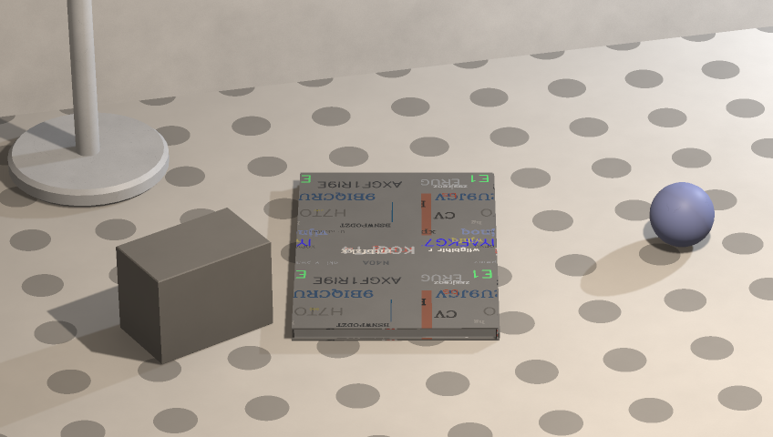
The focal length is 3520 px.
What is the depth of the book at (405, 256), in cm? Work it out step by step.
Real size ≈ 13.1 cm
Edge pixels: (295, 256), (496, 256)
Size in the image = 496 - 295 = 201 px
Depth = focal length × real size / size in the image = 3520 × 13.1 / 201 = 229.4 cm
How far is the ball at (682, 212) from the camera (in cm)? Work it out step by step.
Real size ≈ 4.2 cm
Edge pixels: (682, 182), (682, 247)
Size in the image = 247 - 182 = 65 px
Depth = focal length × real size / size in the image = 3520 × 4.2 / 65 = 227.4 cm
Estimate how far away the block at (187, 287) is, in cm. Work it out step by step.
Real size ≈ 10.3 cm
Edge pixels: (120, 312), (271, 258)
Size in the image = √((271 - 120)² + (312 - 258)²) = 160 px
Depth = focal length × real size / size in the image = 3520 × 10.3 / 160 = 226.6 cm
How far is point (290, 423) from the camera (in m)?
2.152
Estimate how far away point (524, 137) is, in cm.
244.7
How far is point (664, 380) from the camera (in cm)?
219.0
